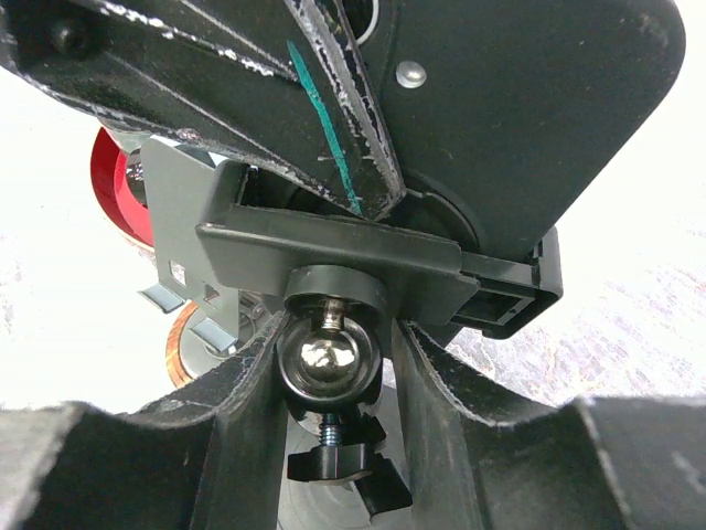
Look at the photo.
Measured from the camera, the closer of the surface at (x=73, y=299) and the surface at (x=428, y=243) is the surface at (x=428, y=243).
The depth at the surface at (x=310, y=303) is 0.108 metres.
Given the surface at (x=483, y=190) and the surface at (x=408, y=313), the farther one from the lens is the surface at (x=408, y=313).
